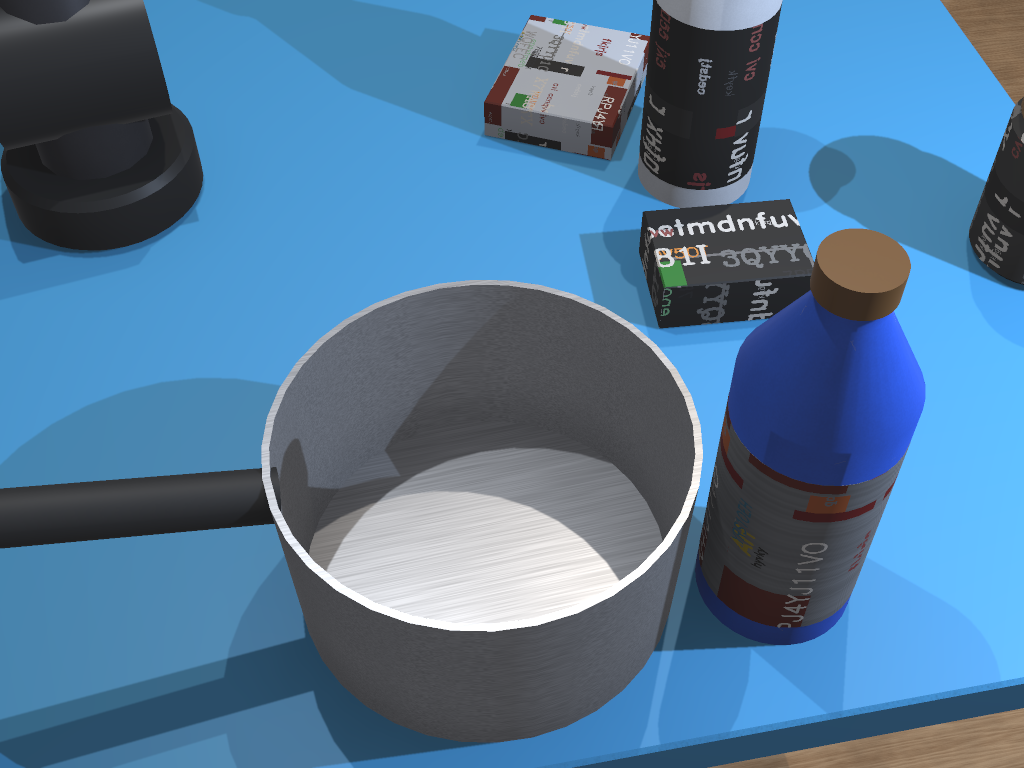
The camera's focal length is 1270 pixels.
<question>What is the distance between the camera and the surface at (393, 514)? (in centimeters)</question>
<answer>57.6 centimeters</answer>
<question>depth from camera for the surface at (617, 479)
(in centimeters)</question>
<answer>58.8 centimeters</answer>
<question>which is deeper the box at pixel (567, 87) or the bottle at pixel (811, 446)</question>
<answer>the box</answer>
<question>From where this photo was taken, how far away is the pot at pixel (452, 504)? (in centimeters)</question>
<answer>57.9 centimeters</answer>
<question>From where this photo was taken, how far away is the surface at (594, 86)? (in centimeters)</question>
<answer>74.5 centimeters</answer>
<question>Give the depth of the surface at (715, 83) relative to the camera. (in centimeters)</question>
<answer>64.6 centimeters</answer>
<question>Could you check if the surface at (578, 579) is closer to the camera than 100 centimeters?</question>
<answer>yes</answer>
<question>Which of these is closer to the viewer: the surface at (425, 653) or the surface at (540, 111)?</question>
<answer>the surface at (425, 653)</answer>
